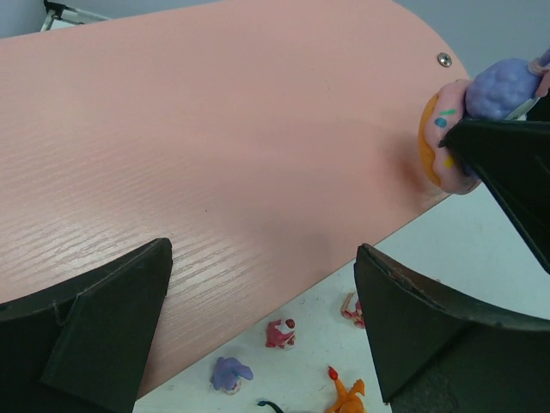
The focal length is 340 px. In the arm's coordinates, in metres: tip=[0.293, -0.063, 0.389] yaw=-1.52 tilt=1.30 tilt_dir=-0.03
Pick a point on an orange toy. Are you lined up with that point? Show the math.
Orange toy: at (348, 397)
Spot straight below the gripper: (251, 259)
Offset right in the image: about 0.227 m
Offset up in the image: about -0.100 m
Image right, in the arm's axes = (cos(yaw), sin(yaw)) = (cos(-1.52), sin(-1.52)) = (0.051, -0.999)
Image up, in the arm's axes = (-sin(yaw), cos(yaw)) = (0.999, 0.051)
Move = offset right * image right + offset up * image up = 0.227 * (0.051, -0.999) + (-0.100) * (0.999, 0.051) = (-0.088, -0.232) m
New position = tip + move = (0.293, -0.063) + (-0.088, -0.232) = (0.205, -0.295) m
Length of the move = sqrt((-0.088)^2 + (-0.232)^2) = 0.248 m
Lined up (within 0.02 m)? 0.248 >= 0.02, so no
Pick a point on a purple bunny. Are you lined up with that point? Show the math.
Purple bunny: at (228, 373)
Spot straight below the gripper: (251, 259)
Offset right in the image: about 0.047 m, after correcting for the viewing angle (in raw pixels, the point is left of the landing spot)
Offset up in the image: about -0.066 m
Image right, in the arm's axes = (cos(yaw), sin(yaw)) = (cos(-1.52), sin(-1.52)) = (0.051, -0.999)
Image up, in the arm's axes = (-sin(yaw), cos(yaw)) = (0.999, 0.051)
Move = offset right * image right + offset up * image up = 0.047 * (0.051, -0.999) + (-0.066) * (0.999, 0.051) = (-0.064, -0.050) m
New position = tip + move = (0.293, -0.063) + (-0.064, -0.050) = (0.229, -0.113) m
Length of the move = sqrt((-0.064)^2 + (-0.050)^2) = 0.081 m
Lined up (within 0.02 m)? 0.081 >= 0.02, so no
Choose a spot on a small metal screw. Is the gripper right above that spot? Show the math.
Small metal screw: at (443, 59)
Spot straight below the gripper: (251, 259)
Offset right in the image: about 0.144 m
Offset up in the image: about 0.169 m
Image right, in the arm's axes = (cos(yaw), sin(yaw)) = (cos(-1.52), sin(-1.52)) = (0.051, -0.999)
Image up, in the arm's axes = (-sin(yaw), cos(yaw)) = (0.999, 0.051)
Move = offset right * image right + offset up * image up = 0.144 * (0.051, -0.999) + 0.169 * (0.999, 0.051) = (0.176, -0.135) m
New position = tip + move = (0.293, -0.063) + (0.176, -0.135) = (0.469, -0.198) m
Length of the move = sqrt(0.176^2 + (-0.135)^2) = 0.222 m
Lined up (within 0.02 m)? 0.222 >= 0.02, so no
